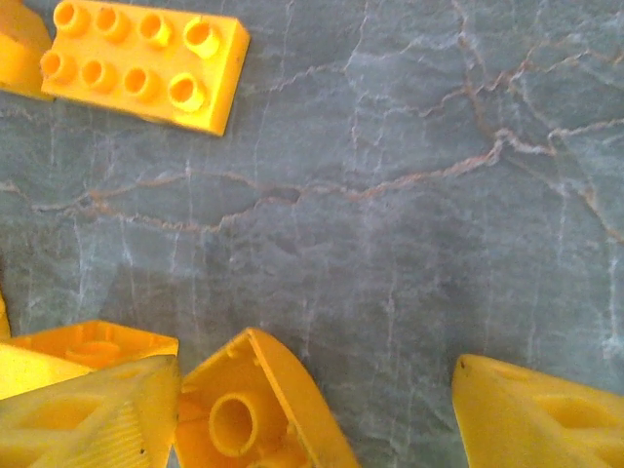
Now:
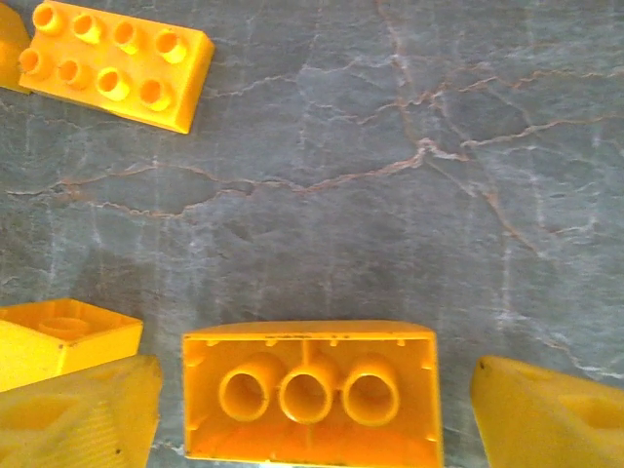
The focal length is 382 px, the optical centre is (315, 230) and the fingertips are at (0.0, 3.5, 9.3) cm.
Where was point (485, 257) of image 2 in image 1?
[584, 270]
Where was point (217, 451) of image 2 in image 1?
out of view
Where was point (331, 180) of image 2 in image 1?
[389, 183]
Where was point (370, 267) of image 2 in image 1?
[440, 283]
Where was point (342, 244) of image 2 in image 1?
[406, 256]
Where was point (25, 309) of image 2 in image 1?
[53, 335]
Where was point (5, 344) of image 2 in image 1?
[31, 375]
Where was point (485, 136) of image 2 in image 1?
[578, 124]
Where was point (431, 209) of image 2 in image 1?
[513, 213]
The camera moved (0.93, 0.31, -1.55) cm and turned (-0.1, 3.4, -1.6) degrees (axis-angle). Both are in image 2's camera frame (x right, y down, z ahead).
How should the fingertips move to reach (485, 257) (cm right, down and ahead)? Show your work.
Match in image 1: (584, 270)
Lens distortion: small
Without the rotation = (584, 270) rotated by (0.1, -3.4, 1.6) degrees = (550, 275)
Parallax in x = 550 - 485 = 65 px
Pixels from centre = 550 - 315 = 235 px
Depth = (focal length * move right - pixels from centre * move ahead) / parallax = (382 * 0.93 - 235 * (-1.55)) / 65 = (355.26 - (-364.25)) / 65 = 719.51 / 65 = 11.1 cm
Right of the camera = (x - centre x) * depth / focal length = (485 - 315) * 11.1 / 382 = 4.9 cm
Down from the camera = (y - centre y) * depth / focal length = (257 - 230) * 11.1 / 382 = 0.8 cm
From the fingertips = (right, down, depth) - fingertips = (4.9, 0.8, 11.1) - (0.0, 3.5, 9.3) = (4.9, -2.7, 1.8) cm
Between the fingers? no
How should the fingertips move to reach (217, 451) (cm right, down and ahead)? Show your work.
Match in image 1: out of view, so can't triangulate
Depth ≈ 9.2 cm
Right of the camera = (x - centre x) * depth / focal length = (217 - 315) * 9.2 / 382 = -2.4 cm
Down from the camera = (y - centre y) * depth / focal length = (451 - 230) * 9.2 / 382 = 5.3 cm
From the fingertips = (right, down, depth) - fingertips = (-2.4, 5.3, 9.2) - (0.0, 3.5, 9.3) = (-2.4, 1.8, -0.1) cm
Between the fingers? maybe
